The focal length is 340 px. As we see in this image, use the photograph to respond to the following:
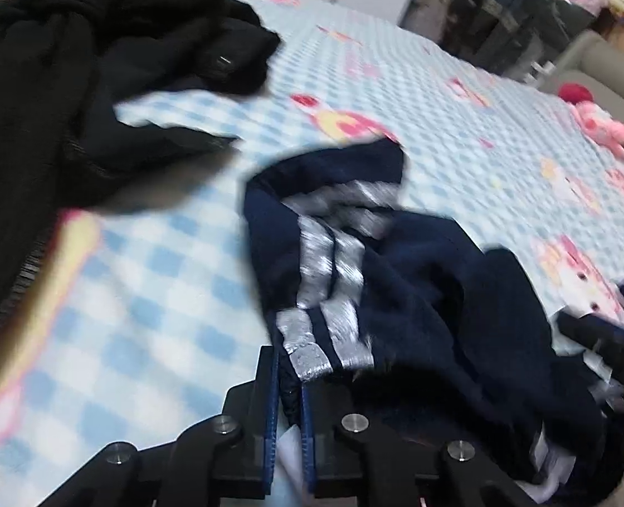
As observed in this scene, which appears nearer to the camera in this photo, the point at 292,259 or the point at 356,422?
the point at 356,422

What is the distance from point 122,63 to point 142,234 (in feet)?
0.63

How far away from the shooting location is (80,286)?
0.11 m

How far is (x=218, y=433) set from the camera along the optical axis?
6.9 cm

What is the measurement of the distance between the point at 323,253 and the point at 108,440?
0.10m

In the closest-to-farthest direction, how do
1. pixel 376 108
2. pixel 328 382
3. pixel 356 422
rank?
pixel 356 422, pixel 328 382, pixel 376 108

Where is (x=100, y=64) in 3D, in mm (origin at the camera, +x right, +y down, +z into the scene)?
(-173, -162, 215)

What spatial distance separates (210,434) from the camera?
69 mm

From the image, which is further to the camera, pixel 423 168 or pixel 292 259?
pixel 423 168

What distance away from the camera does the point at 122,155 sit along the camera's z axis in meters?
0.14

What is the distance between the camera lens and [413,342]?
118 mm

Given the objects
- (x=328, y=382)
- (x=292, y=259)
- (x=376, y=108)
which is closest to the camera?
(x=328, y=382)

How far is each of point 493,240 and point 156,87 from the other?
1.048 feet

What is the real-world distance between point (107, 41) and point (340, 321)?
1.013 ft

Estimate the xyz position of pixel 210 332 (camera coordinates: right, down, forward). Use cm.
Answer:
(-4.0, 3.1, 12.9)

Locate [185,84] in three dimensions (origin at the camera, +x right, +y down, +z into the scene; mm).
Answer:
(-111, -154, 270)

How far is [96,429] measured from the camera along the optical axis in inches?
3.19

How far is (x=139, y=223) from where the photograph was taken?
5.98 inches

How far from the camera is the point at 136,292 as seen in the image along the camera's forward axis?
5.03 inches

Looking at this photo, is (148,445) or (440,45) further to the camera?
(440,45)

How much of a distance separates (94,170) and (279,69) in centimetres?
32.5

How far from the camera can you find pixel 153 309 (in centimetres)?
12.5

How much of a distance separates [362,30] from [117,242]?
98.3 cm
